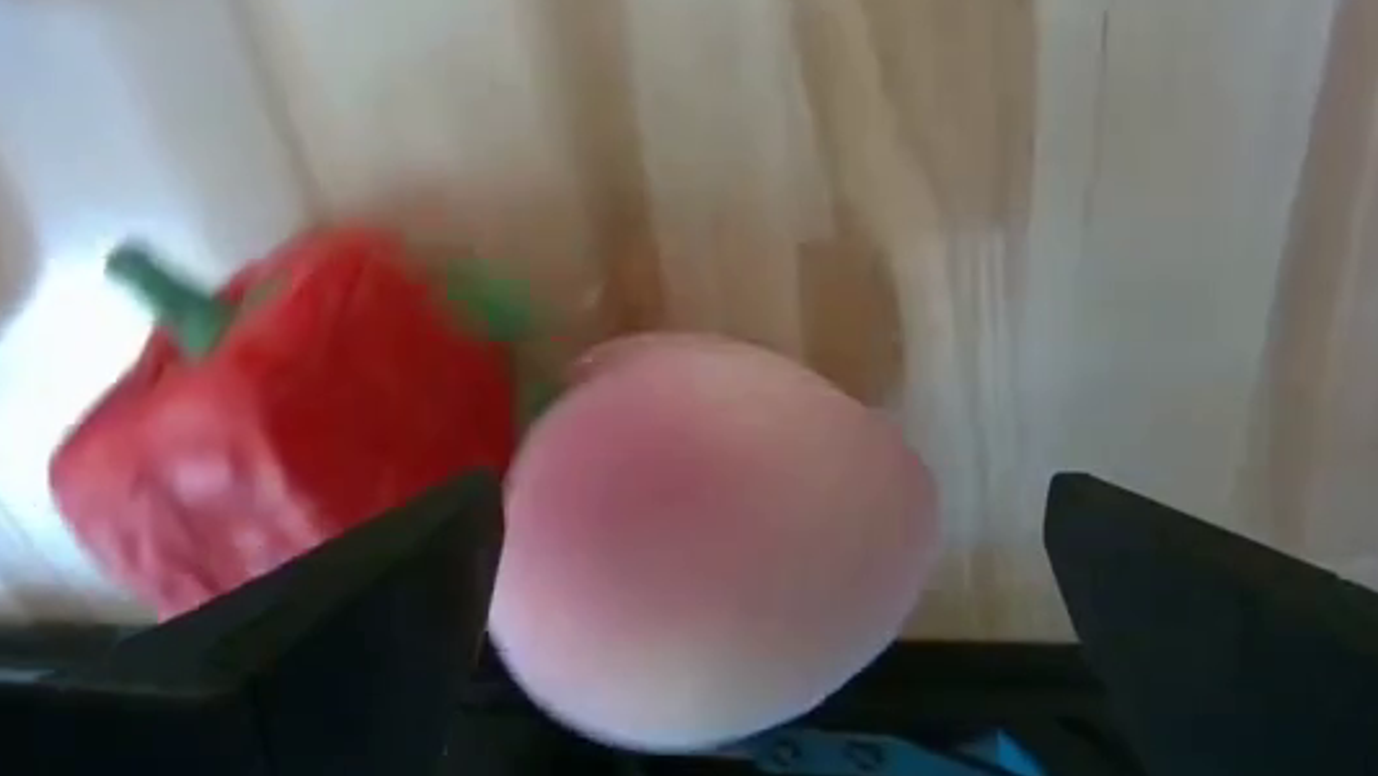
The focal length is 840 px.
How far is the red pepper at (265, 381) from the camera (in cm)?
18.6
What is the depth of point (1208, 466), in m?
0.220
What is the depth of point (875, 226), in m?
0.195
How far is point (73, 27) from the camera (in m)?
0.191
